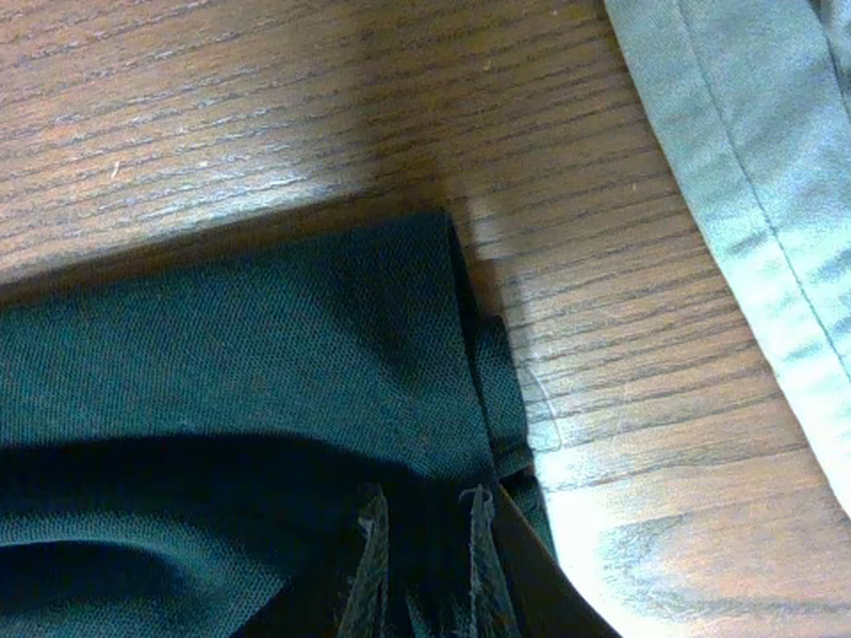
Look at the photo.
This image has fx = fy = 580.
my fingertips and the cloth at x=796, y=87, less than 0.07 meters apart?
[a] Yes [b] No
b
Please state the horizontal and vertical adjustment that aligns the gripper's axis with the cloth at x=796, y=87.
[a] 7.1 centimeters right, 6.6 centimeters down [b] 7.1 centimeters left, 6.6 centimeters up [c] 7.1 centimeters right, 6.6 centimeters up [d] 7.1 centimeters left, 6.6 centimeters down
c
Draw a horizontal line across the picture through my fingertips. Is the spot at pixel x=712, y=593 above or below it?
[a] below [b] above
a
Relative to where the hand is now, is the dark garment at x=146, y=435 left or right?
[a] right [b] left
b
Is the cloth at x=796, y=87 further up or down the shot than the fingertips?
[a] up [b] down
a
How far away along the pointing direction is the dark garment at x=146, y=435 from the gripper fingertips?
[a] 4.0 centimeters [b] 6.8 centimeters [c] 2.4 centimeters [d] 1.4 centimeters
a
